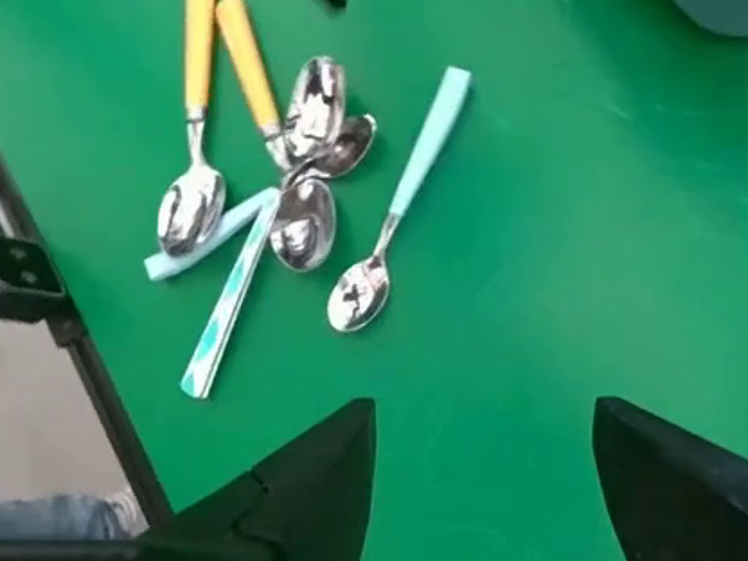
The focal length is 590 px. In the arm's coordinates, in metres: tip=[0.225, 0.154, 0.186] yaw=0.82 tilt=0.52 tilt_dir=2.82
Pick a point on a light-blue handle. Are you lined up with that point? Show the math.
Light-blue handle: at (457, 80)
Going straight down, the gripper lands at: (536, 397)
Offset right in the image ~ -0.039 m
Offset up in the image ~ 0.170 m
Image right, in the arm's axes = (cos(yaw), sin(yaw)) = (cos(0.82), sin(0.82)) = (0.682, 0.731)
Image up, in the arm's axes = (-sin(yaw), cos(yaw)) = (-0.731, 0.682)
Move = offset right * image right + offset up * image up = -0.039 * (0.682, 0.731) + 0.170 * (-0.731, 0.682) = (-0.151, 0.087) m
Target = tip + move = (0.225, 0.154) + (-0.151, 0.087) = (0.074, 0.241) m
Length of the move = sqrt((-0.151)**2 + 0.087**2) = 0.174 m
Lined up (within 0.02 m)? 0.174 >= 0.02, so no
